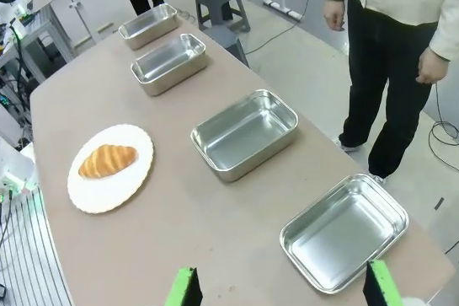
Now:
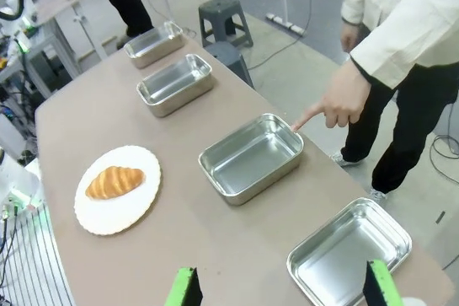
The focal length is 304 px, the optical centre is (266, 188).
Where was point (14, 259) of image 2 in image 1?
[9, 243]
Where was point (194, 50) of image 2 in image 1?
[190, 30]
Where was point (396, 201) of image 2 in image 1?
[394, 187]
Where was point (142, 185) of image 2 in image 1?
[135, 163]
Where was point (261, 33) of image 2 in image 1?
[258, 18]
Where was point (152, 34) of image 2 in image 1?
[147, 16]
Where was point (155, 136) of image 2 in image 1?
[148, 115]
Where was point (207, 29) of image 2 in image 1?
[204, 15]
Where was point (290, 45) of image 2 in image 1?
[288, 30]
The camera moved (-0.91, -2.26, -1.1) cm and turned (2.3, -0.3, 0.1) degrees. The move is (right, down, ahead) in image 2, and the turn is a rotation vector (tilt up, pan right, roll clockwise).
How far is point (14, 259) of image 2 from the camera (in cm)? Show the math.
In image 1: (9, 243)
Lens distortion: too large to triangulate
Estimated depth ≈ 72.7 cm
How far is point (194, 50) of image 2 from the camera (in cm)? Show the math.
In image 1: (190, 30)
Lens distortion: too large to triangulate
Estimated depth ≈ 85.5 cm
